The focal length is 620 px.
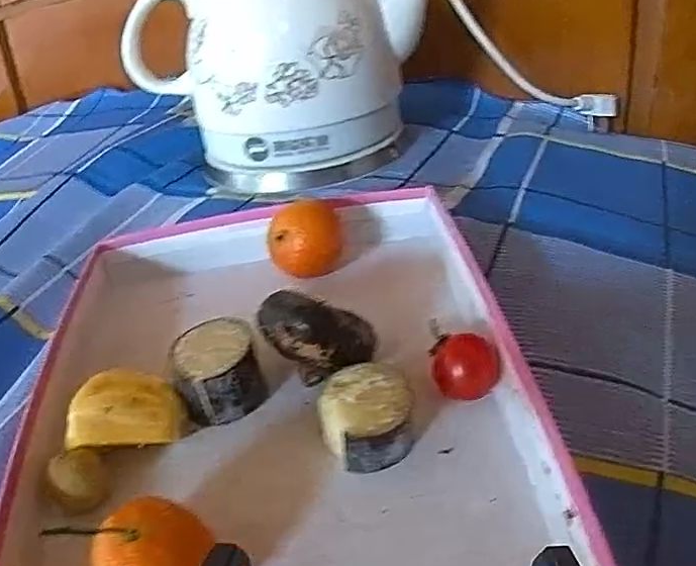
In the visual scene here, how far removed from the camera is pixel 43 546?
0.192m

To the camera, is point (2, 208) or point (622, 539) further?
point (2, 208)

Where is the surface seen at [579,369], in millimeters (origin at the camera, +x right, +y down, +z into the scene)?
(97, 35, 248)

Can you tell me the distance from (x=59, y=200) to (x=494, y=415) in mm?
362

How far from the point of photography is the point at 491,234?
335 mm

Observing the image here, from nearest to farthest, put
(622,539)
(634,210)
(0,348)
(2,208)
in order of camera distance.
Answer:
(622,539) < (0,348) < (634,210) < (2,208)

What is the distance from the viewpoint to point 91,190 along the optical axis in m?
0.443

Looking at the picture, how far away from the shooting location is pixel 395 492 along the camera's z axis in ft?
0.663

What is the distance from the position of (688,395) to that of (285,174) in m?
0.284

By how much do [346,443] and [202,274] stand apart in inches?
6.35

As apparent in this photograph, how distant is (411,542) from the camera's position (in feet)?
0.605

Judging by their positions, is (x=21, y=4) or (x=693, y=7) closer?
(x=693, y=7)

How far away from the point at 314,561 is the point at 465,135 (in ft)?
1.230

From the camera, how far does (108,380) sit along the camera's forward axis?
225 millimetres

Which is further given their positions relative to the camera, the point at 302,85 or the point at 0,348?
the point at 302,85

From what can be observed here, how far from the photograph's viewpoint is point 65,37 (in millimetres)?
675

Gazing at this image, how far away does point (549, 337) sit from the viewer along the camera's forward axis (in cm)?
26.6

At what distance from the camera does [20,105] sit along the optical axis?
76.2cm

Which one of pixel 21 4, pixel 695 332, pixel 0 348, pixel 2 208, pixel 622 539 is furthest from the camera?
pixel 21 4

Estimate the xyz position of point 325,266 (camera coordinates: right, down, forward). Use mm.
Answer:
(-11, -8, 310)

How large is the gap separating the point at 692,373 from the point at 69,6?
73.6cm

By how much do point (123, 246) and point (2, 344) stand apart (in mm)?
85

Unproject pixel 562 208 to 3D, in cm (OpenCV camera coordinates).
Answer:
(12.8, -4.8, 36.0)
